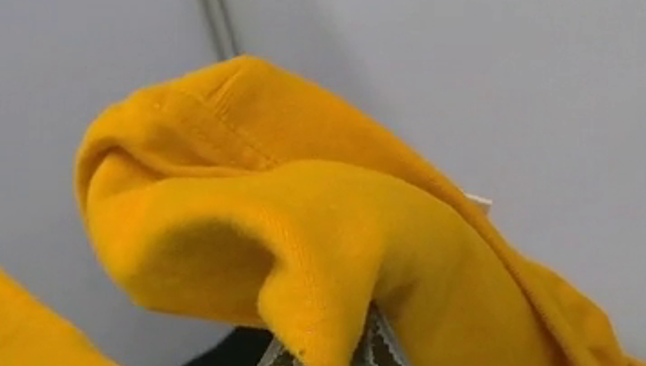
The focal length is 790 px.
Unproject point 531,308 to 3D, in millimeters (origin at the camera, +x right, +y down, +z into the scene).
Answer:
(45, 27, 166)

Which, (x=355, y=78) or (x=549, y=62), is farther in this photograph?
(x=355, y=78)

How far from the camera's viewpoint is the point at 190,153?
15.7 cm

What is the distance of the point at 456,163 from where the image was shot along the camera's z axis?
911 mm

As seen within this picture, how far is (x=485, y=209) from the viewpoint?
2.937 ft

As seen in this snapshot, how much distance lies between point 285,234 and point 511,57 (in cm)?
71.0

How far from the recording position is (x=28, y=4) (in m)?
0.894

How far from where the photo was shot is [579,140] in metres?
0.785

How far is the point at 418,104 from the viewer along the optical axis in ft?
2.980

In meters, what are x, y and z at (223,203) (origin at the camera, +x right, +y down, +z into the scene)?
(-0.017, 0.004, 0.140)

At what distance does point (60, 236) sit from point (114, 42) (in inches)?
9.65

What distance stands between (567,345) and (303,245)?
69 mm

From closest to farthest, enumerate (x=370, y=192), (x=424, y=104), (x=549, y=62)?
(x=370, y=192), (x=549, y=62), (x=424, y=104)

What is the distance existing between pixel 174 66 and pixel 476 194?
1.425 ft

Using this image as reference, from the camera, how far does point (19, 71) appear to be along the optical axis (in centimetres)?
89.6

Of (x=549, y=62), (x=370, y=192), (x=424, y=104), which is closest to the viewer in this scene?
(x=370, y=192)

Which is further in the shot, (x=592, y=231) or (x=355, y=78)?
(x=355, y=78)

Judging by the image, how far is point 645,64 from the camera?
0.705 meters

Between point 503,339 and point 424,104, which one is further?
point 424,104

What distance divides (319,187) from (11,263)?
856 mm

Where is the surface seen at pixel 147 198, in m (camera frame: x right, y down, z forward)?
(-0.033, 0.003, 0.152)

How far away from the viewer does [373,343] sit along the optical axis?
0.390 ft

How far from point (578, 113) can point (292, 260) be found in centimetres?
70.3
